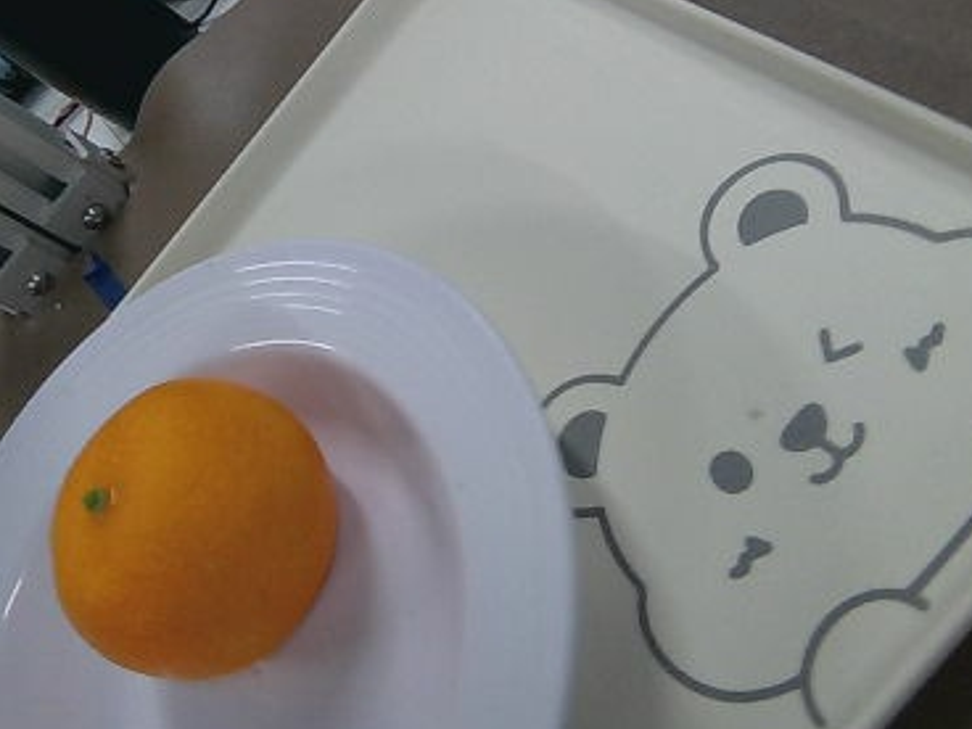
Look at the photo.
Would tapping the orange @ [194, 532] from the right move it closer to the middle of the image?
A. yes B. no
B

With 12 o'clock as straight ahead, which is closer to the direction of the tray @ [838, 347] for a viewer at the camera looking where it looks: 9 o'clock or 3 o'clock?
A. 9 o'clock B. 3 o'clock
B

